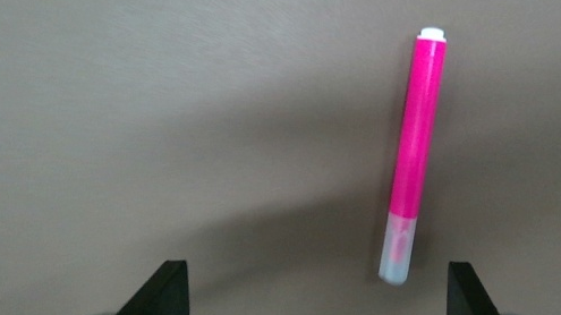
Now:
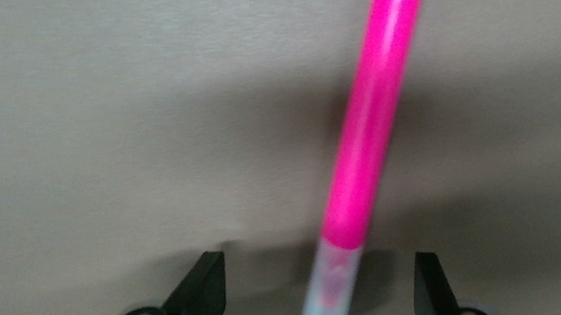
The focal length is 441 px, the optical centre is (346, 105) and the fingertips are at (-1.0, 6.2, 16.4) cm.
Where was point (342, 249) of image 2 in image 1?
[405, 219]
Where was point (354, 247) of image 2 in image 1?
[413, 217]
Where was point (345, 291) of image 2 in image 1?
[408, 248]
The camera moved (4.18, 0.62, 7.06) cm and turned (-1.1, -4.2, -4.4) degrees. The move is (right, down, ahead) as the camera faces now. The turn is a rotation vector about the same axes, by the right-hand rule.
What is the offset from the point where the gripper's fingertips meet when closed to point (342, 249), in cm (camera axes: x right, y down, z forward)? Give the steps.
Same point in image 1: (405, 219)
Lens distortion: small
With the camera's turn undone = (405, 219) rotated by (1.1, 4.2, 4.4) degrees = (429, 217)
Disparity in x = 429 - 342 = 87 px
Pixels from centre = 429 - 346 = 83 px
Depth = (focal length * move right - pixels from centre * move ahead) / disparity = (441 * 4.18 - 83 * 7.06) / 87 = (1843.38 - 585.98) / 87 = 1257.4 / 87 = 14.5 cm
Right of the camera = (x - centre x) * depth / focal length = (342 - 346) * 14.5 / 441 = -0.1 cm
Down from the camera = (y - centre y) * depth / focal length = (249 - 105) * 14.5 / 441 = 4.7 cm
Offset = (right, down, depth) - fingertips = (-0.1, 4.7, 14.5) - (-1.0, 6.2, 16.4) = (0.9, -1.5, -1.9) cm
Between the fingers? maybe
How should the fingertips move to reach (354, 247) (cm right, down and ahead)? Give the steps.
Same point in image 1: (413, 217)
Lens distortion: small
With the camera's turn undone = (413, 217) rotated by (1.1, 4.2, 4.4) degrees = (437, 216)
Disparity in x = 437 - 354 = 83 px
Pixels from centre = 437 - 346 = 91 px
Depth = (focal length * move right - pixels from centre * move ahead) / disparity = (441 * 4.18 - 91 * 7.06) / 83 = (1843.38 - 642.46) / 83 = 1200.92 / 83 = 14.5 cm
Right of the camera = (x - centre x) * depth / focal length = (354 - 346) * 14.5 / 441 = 0.3 cm
Down from the camera = (y - centre y) * depth / focal length = (247 - 105) * 14.5 / 441 = 4.7 cm
Offset = (right, down, depth) - fingertips = (0.3, 4.7, 14.5) - (-1.0, 6.2, 16.4) = (1.3, -1.5, -1.9) cm
Between the fingers? maybe
